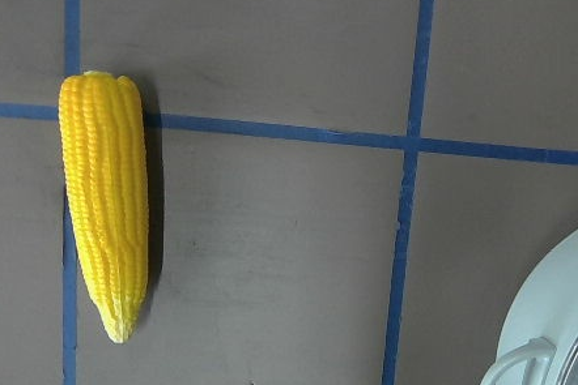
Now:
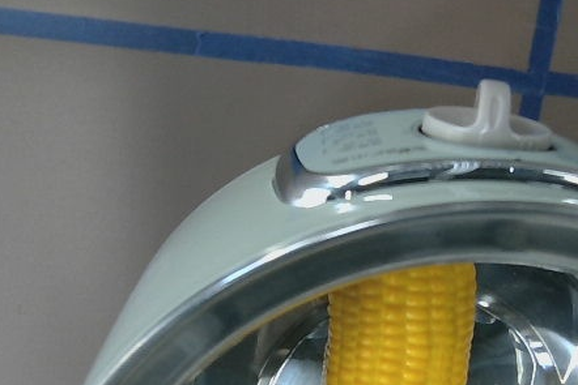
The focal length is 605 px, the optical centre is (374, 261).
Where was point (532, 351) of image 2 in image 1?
out of view
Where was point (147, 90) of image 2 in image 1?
[515, 181]
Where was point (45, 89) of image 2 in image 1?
[461, 182]
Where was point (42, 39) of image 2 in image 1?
[464, 156]
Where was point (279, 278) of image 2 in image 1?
out of view
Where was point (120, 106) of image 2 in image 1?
[500, 190]
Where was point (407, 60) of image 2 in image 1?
out of view
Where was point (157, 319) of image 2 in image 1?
out of view
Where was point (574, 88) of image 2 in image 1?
out of view
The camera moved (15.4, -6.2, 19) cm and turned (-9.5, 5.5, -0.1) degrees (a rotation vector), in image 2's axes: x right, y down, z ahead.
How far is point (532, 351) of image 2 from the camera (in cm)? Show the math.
Match in image 1: out of view, so can't triangulate
Depth by eye ≈ 25.9 cm
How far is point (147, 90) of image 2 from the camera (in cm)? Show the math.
Match in image 1: (515, 181)
Lens distortion: small
Without the rotation = (515, 181) rotated by (9.5, -5.5, 0.1) degrees = (459, 78)
Disparity in x = 459 − 147 = 312 px
Pixels from centre = 459 − 374 = 85 px
Depth = (focal length × move right − pixels from centre × move ahead) / disparity = (605 × 15.4 − 85 × 19) / 312 = (9317 − 1615) / 312 = 7702 / 312 = 24.7 cm
